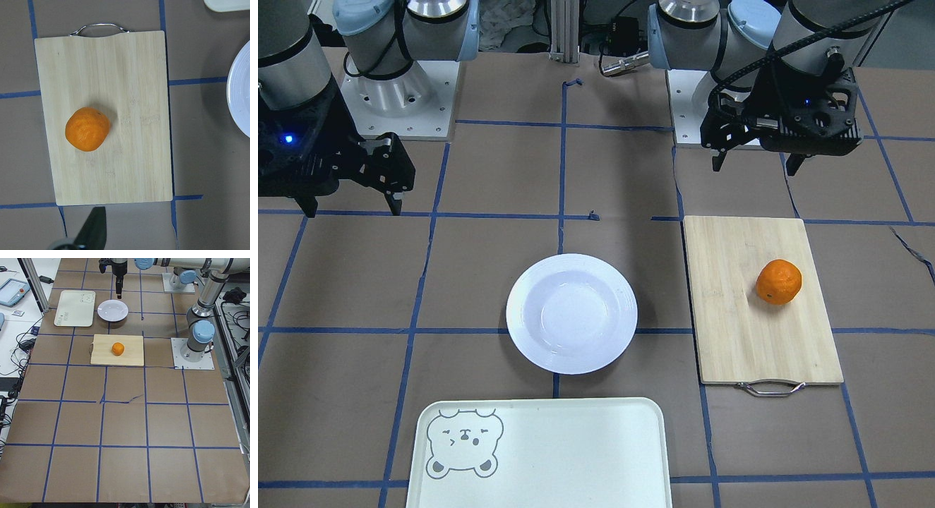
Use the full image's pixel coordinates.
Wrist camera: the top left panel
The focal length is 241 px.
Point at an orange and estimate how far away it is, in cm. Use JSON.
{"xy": [88, 130], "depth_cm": 41.0}
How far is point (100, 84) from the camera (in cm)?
45.6
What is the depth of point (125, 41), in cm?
44.3
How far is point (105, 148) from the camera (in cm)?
47.8
